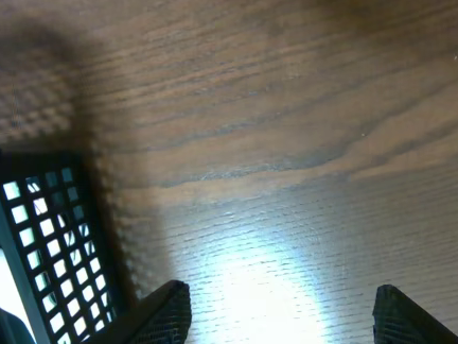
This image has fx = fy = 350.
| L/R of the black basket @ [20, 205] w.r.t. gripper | Left |
